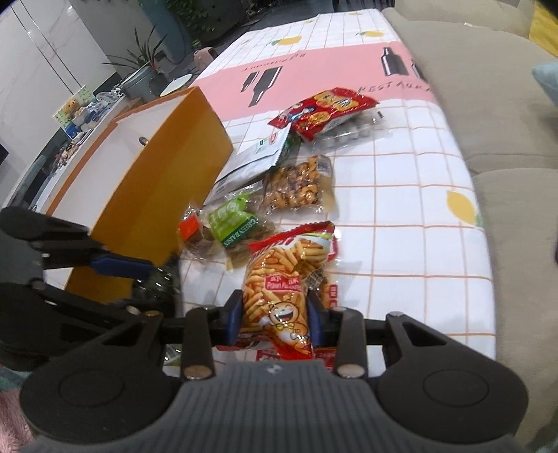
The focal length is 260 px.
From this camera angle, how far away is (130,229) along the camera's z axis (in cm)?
22.6

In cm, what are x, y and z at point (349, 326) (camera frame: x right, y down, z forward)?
(2.6, 3.1, 8.2)

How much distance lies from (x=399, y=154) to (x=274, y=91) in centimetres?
28.5

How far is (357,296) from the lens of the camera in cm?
20.6

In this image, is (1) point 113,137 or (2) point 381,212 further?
(1) point 113,137

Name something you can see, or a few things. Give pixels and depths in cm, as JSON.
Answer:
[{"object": "green packet", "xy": [233, 226], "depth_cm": 23.5}]

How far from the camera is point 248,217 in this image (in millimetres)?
232

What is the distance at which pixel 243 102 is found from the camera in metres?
0.451

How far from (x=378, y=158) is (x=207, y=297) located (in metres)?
0.241

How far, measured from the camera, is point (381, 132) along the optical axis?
0.955ft

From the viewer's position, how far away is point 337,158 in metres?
0.292

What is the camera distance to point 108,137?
366mm

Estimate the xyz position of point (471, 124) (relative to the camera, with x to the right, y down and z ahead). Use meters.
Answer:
(0.272, -0.154, 0.259)

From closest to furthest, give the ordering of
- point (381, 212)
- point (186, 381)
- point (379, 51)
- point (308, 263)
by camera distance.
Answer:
1. point (186, 381)
2. point (308, 263)
3. point (381, 212)
4. point (379, 51)

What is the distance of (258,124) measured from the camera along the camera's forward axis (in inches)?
15.22

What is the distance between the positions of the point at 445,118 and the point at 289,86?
0.931ft

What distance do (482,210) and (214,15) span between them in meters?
3.407

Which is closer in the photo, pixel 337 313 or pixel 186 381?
pixel 186 381
